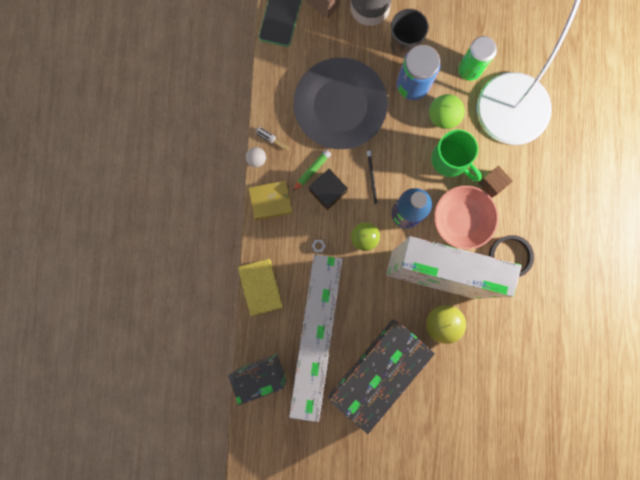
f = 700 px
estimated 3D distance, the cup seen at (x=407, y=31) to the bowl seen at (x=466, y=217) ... 1.4 feet
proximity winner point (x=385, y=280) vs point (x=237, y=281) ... Point (x=385, y=280)
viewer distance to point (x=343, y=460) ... 4.8 feet
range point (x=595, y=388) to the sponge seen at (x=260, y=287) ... 2.4 feet
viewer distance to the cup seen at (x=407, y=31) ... 5.0 feet
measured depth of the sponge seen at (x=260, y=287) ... 4.8 feet
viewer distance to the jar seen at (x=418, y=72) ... 4.6 feet
